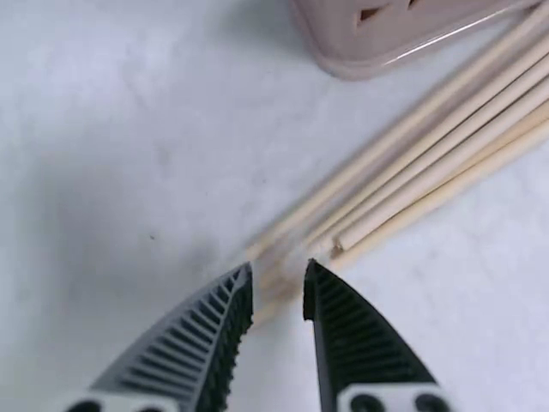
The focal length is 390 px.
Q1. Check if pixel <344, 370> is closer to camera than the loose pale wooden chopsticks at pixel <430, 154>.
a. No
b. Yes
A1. b. Yes

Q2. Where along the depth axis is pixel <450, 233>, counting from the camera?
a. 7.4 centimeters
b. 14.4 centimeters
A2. b. 14.4 centimeters

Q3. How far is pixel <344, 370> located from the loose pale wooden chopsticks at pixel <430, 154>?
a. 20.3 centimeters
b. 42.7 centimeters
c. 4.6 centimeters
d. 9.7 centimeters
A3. d. 9.7 centimeters

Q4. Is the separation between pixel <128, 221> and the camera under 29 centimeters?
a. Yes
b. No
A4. a. Yes

